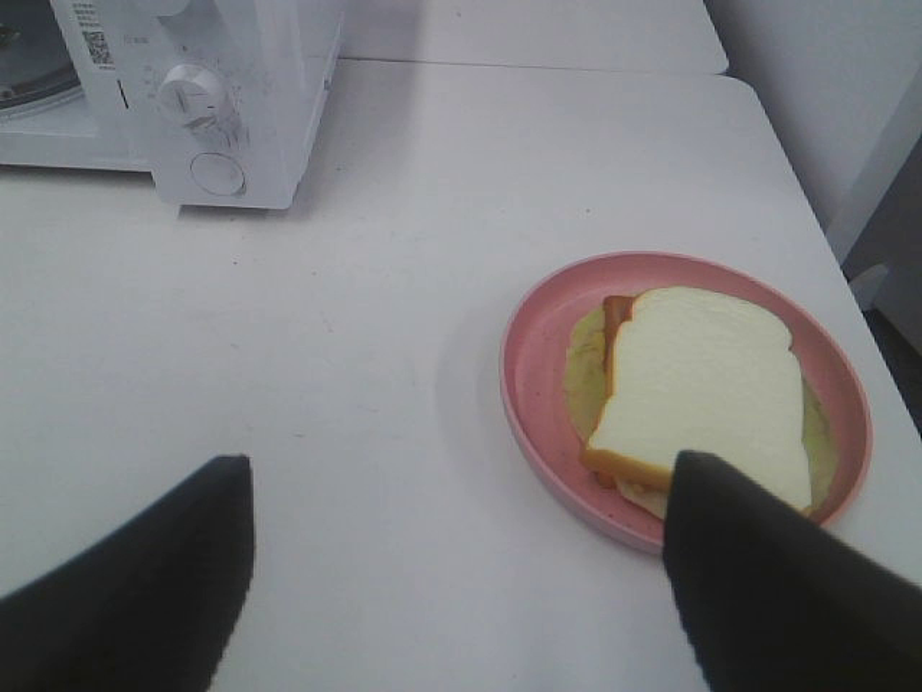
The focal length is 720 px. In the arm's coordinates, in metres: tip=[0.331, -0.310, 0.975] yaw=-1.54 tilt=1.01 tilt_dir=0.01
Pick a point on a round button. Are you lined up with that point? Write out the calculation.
Round button: at (216, 172)
Going straight down, the gripper lands: below the image
Offset right in the image: about -0.151 m
Offset up in the image: about 0.332 m
Image right, in the arm's axes = (cos(yaw), sin(yaw)) = (cos(-1.54), sin(-1.54)) = (0.031, -1.000)
Image up, in the arm's axes = (-sin(yaw), cos(yaw)) = (1.000, 0.031)
Move = offset right * image right + offset up * image up = -0.151 * (0.031, -1.000) + 0.332 * (1.000, 0.031) = (0.327, 0.161) m
Target = tip + move = (0.331, -0.310) + (0.327, 0.161) = (0.658, -0.149) m
Length of the move = sqrt(0.327^2 + 0.161^2) = 0.364 m
Lined up (within 0.02 m)? 0.364 >= 0.02, so no
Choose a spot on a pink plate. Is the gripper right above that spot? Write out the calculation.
Pink plate: at (536, 339)
Going straight down, the gripper lands: below the image
Offset right in the image: about 0.065 m
Offset up in the image: about 0.213 m
Image right, in the arm's axes = (cos(yaw), sin(yaw)) = (cos(-1.54), sin(-1.54)) = (0.031, -1.000)
Image up, in the arm's axes = (-sin(yaw), cos(yaw)) = (1.000, 0.031)
Move = offset right * image right + offset up * image up = 0.065 * (0.031, -1.000) + 0.213 * (1.000, 0.031) = (0.215, -0.058) m
Target = tip + move = (0.331, -0.310) + (0.215, -0.058) = (0.546, -0.368) m
Length of the move = sqrt(0.215^2 + (-0.058)^2) = 0.223 m
Lined up (within 0.02 m)? 0.223 >= 0.02, so no
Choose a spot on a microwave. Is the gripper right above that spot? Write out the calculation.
Microwave: at (193, 92)
Going straight down, the gripper lands: below the image
Offset right in the image: about -0.148 m
Offset up in the image: about 0.322 m
Image right, in the arm's axes = (cos(yaw), sin(yaw)) = (cos(-1.54), sin(-1.54)) = (0.031, -1.000)
Image up, in the arm's axes = (-sin(yaw), cos(yaw)) = (1.000, 0.031)
Move = offset right * image right + offset up * image up = -0.148 * (0.031, -1.000) + 0.322 * (1.000, 0.031) = (0.317, 0.158) m
Target = tip + move = (0.331, -0.310) + (0.317, 0.158) = (0.648, -0.152) m
Length of the move = sqrt(0.317^2 + 0.158^2) = 0.354 m
Lined up (within 0.02 m)? 0.354 >= 0.02, so no
